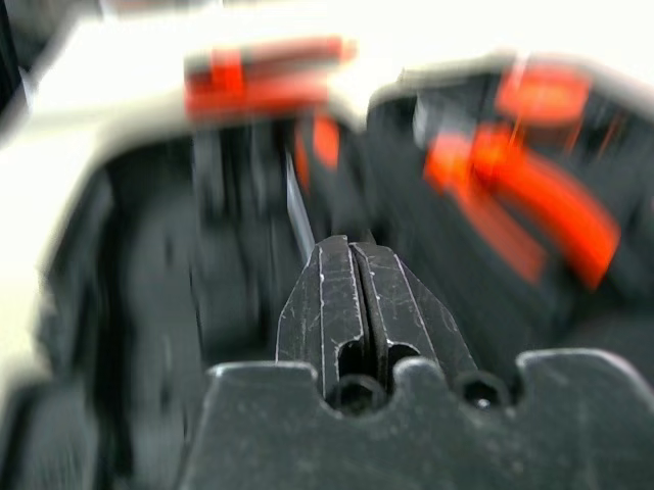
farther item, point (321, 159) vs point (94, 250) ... point (94, 250)
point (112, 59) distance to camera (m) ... 0.421
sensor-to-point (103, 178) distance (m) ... 0.201
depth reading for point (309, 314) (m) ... 0.061
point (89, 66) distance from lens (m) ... 0.407
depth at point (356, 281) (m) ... 0.067
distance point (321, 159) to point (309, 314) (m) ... 0.094
